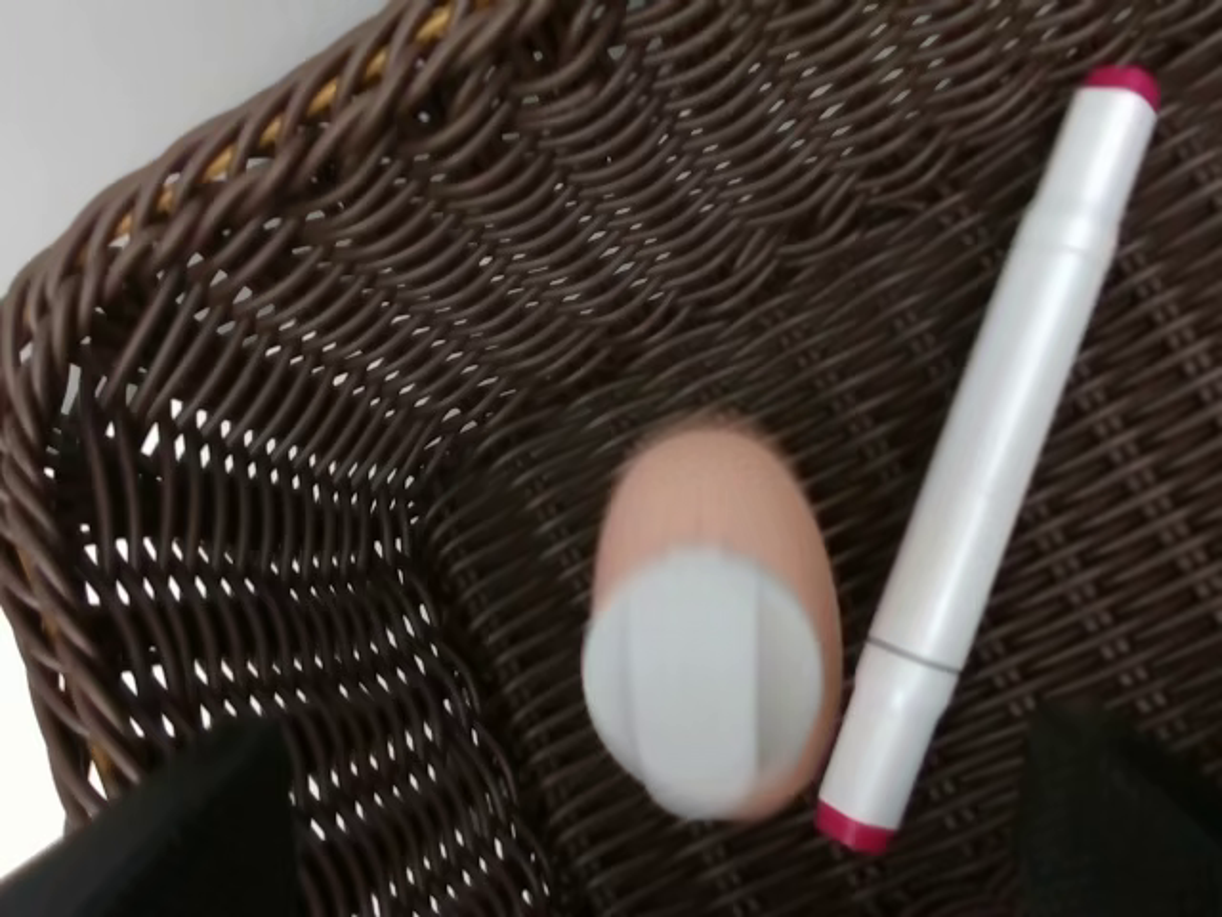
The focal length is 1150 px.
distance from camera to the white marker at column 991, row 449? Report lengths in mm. Estimated at 217 mm.
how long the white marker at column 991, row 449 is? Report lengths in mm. 154 mm, roughly.
